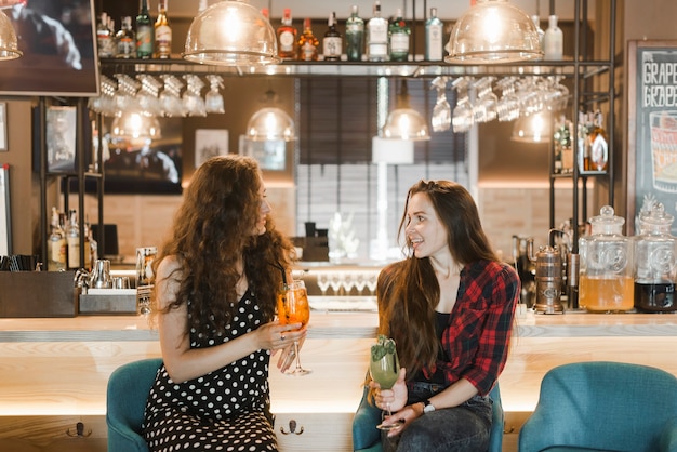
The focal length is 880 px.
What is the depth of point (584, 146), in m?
4.699
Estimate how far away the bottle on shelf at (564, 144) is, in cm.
519.1
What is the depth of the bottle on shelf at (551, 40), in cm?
470.3
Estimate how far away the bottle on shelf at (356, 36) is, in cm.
462.9
